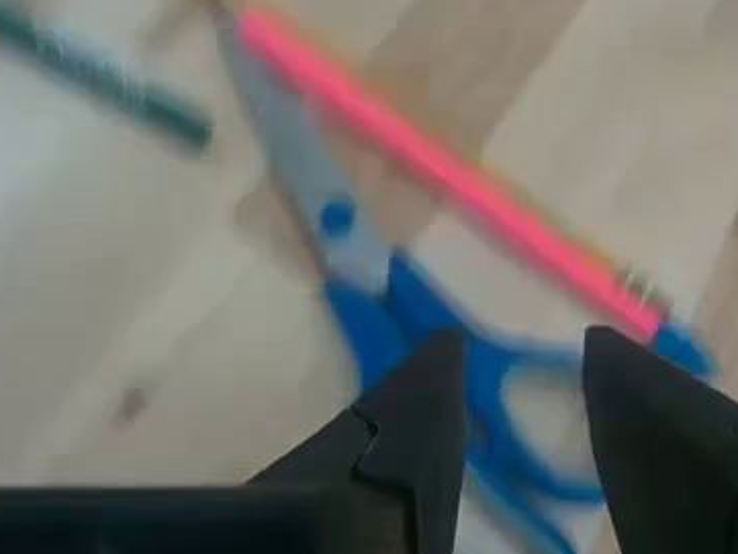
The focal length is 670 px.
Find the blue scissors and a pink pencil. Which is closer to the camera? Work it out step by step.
Blue scissors: pixel (391, 307), depth ~ 18.0 cm
Pink pencil: pixel (565, 260), depth ~ 20.7 cm
Depths: 18.0 < 20.7
Closer to the camera: blue scissors
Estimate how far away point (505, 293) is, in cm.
19.9
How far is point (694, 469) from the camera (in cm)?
6.6
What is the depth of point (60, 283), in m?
0.162
